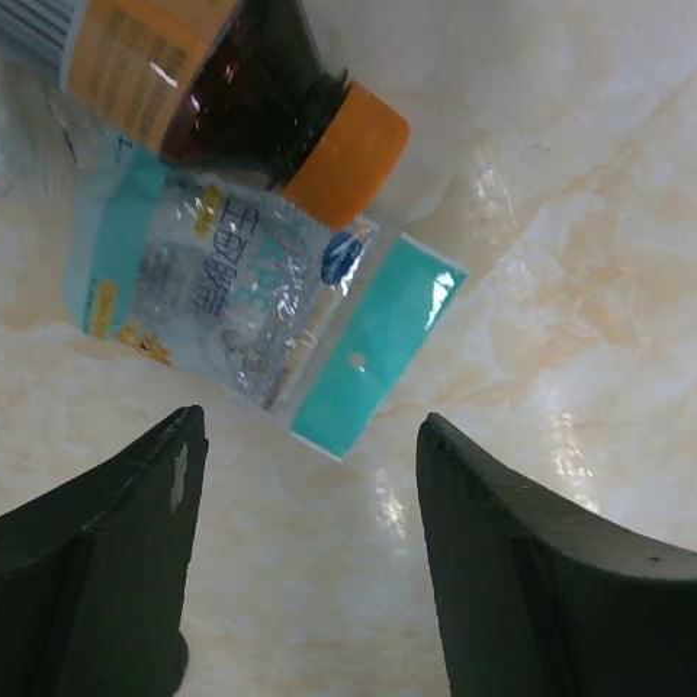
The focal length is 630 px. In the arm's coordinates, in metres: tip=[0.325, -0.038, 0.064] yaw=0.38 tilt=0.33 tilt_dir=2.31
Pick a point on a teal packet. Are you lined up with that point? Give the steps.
Teal packet: pixel (283, 305)
Going straight down, the gripper lands at: (319, 355)
Gap right in the picture ≈ -0.010 m
Gap up in the picture ≈ 0.016 m
Picture right, in the arm's axes = (cos(yaw), sin(yaw)) = (cos(0.38), sin(0.38)) = (0.929, 0.371)
Picture up, in the arm's axes = (-sin(yaw), cos(yaw)) = (-0.371, 0.929)
Move = gap right × picture right + gap up × picture up = -0.010 × (0.929, 0.371) + 0.016 × (-0.371, 0.929) = (-0.015, 0.011) m
Goal = tip + move = (0.325, -0.038) + (-0.015, 0.011) = (0.310, -0.027) m
Distance to move = √((-0.015)² + 0.011²) = 0.019 m
Lined up (within 0.02 m)? 0.019 < 0.02, so yes
